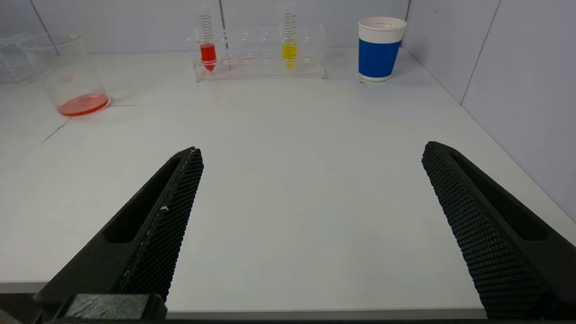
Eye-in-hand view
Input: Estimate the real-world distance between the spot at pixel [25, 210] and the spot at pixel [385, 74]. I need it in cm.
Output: roughly 52.5 cm
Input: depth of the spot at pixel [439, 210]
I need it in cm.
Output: roughly 28.3 cm
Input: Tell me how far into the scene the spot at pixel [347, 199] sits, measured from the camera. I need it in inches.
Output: roughly 11.7 in
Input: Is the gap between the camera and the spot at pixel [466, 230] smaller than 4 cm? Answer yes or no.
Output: no
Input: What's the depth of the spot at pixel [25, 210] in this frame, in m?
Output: roughly 0.296 m
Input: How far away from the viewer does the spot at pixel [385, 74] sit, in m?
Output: roughly 0.506 m
